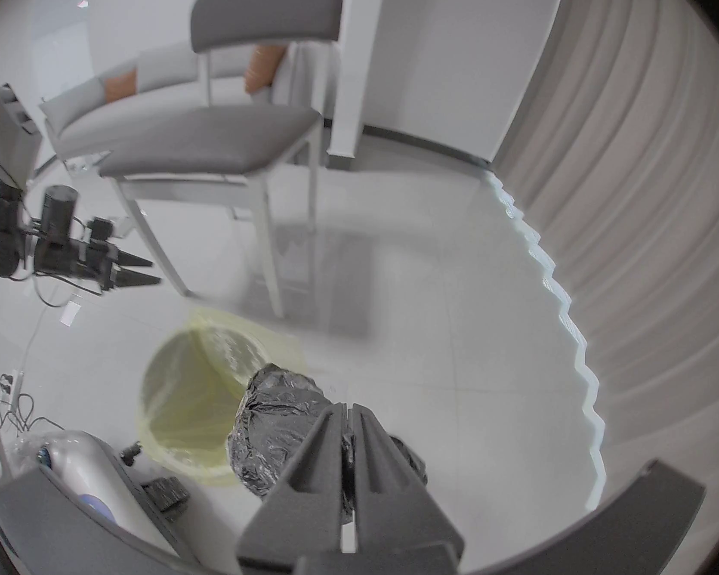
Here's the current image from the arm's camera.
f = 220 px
What distance separates the spot at pixel (372,119) from the camera (cm)? 147.6 cm
Does the spot at pixel (304,171) fall at a range of less than 60 cm from the camera? Return a boolean. False
How much distance separates the camera from the spot at pixel (489,351) (cm)? 65.5 cm
How far does the camera sit from the spot at pixel (416,389) (cm)? 54.9 cm
Based on this photo, what's the distance between the spot at pixel (325,181) and the spot at pixel (372,119) (cm)? 90.7 cm
Depth estimate for the spot at pixel (543,198), please. In cm, please. 102.4 cm
Tell which is farther away: the spot at pixel (325,181) or the spot at pixel (422,166). The spot at pixel (422,166)
